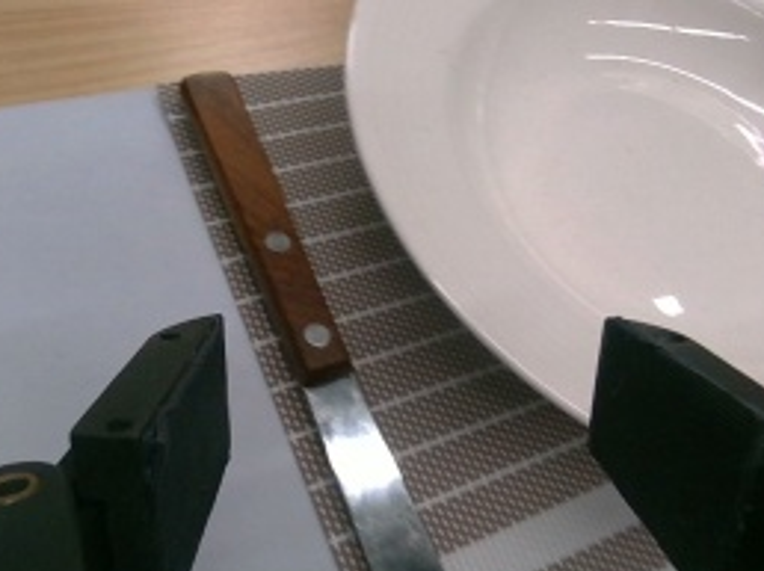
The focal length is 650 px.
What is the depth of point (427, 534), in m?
0.147
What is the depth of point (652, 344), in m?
0.087
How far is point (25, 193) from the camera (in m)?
0.171
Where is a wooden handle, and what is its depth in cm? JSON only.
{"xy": [265, 223], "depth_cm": 16.7}
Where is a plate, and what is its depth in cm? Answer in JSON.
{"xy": [679, 164], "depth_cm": 20.7}
